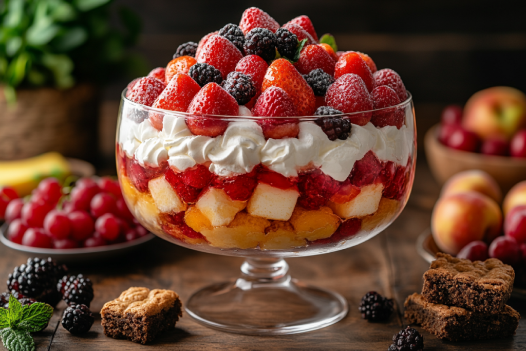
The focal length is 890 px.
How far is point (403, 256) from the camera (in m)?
0.75
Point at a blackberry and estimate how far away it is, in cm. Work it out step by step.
Pixel: (75, 290)
Endpoints: (57, 283), (92, 295)
Size in pixels = sqrt((92 - 57)^2 + (295 - 283)^2) = 37 px
Actual size: about 2.7 cm
Depth = focal length * actual size / size in pixels = 890 * 2.7 / 37 = 64.9 cm
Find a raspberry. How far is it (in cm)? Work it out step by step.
Pixel: (315, 189)
Endpoints: (298, 202), (331, 178)
Size in pixels = sqrt((331 - 298)^2 + (202 - 178)^2) = 41 px
Actual size: about 2.6 cm
Depth = focal length * actual size / size in pixels = 890 * 2.6 / 41 = 56.4 cm
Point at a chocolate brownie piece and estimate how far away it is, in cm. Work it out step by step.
Pixel: (459, 321)
Endpoints: (405, 312), (517, 328)
Size in pixels = sqrt((517 - 405)^2 + (328 - 312)^2) = 113 px
Actual size: about 7.5 cm
Depth = focal length * actual size / size in pixels = 890 * 7.5 / 113 = 59.1 cm
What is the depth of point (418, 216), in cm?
86.3
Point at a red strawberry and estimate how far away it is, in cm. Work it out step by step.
Pixel: (290, 86)
Endpoints: (270, 64), (314, 110)
Size in pixels = sqrt((314 - 270)^2 + (110 - 64)^2) = 64 px
Actual size: about 4.0 cm
Depth = focal length * actual size / size in pixels = 890 * 4.0 / 64 = 55.6 cm
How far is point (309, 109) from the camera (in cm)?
56.8
